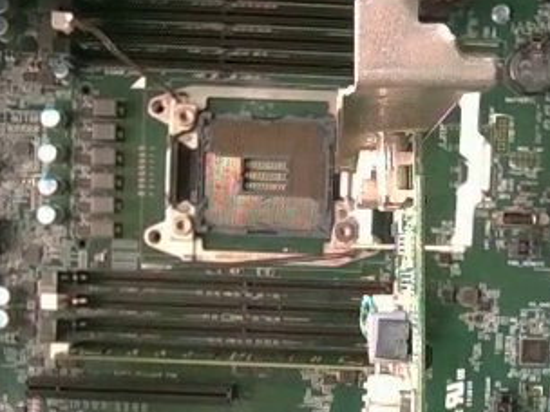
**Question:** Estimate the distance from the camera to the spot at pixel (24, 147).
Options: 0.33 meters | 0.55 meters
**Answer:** 0.33 meters

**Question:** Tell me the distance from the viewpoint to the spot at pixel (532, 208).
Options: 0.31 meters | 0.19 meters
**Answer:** 0.31 meters

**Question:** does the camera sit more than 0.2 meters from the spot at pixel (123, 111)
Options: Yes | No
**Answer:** Yes

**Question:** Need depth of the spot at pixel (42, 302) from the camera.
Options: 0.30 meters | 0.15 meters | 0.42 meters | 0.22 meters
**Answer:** 0.30 meters

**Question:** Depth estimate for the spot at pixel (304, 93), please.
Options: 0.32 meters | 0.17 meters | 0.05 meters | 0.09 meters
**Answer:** 0.32 meters

